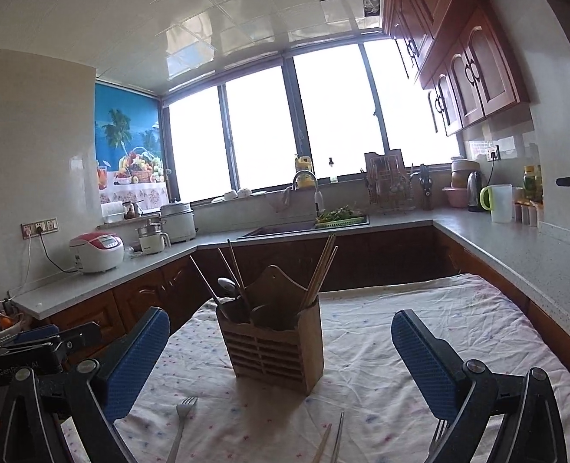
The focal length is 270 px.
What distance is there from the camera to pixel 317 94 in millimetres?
2016

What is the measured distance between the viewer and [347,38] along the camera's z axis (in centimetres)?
180.1

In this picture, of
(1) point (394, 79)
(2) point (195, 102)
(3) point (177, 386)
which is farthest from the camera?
(2) point (195, 102)

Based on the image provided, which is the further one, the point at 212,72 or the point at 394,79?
the point at 212,72

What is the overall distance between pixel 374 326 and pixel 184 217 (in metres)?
1.761

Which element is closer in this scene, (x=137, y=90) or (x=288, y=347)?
(x=288, y=347)

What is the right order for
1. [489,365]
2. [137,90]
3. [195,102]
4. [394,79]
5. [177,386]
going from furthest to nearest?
[195,102] > [137,90] > [394,79] > [177,386] > [489,365]

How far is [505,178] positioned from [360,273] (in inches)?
42.09

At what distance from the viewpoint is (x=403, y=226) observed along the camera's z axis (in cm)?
129.0

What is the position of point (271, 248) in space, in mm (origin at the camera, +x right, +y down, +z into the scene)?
(-74, 96, 1522)

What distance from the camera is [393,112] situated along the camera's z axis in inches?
73.18

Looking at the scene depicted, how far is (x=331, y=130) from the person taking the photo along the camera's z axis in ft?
6.674

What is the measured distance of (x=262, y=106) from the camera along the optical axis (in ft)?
7.120

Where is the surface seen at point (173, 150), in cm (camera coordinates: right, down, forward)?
(-112.6, -81.9, 245.8)

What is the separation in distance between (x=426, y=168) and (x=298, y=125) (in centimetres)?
108.8

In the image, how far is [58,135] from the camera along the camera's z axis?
1.154 meters

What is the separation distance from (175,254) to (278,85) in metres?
1.652

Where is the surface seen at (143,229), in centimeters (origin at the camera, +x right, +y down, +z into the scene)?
(-91.2, -1.4, 155.2)

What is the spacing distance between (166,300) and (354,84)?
2.086m

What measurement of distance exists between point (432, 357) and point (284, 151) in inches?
87.77

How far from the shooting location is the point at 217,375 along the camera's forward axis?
0.413 meters

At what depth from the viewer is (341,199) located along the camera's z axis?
6.136ft

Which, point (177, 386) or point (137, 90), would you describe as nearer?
point (177, 386)
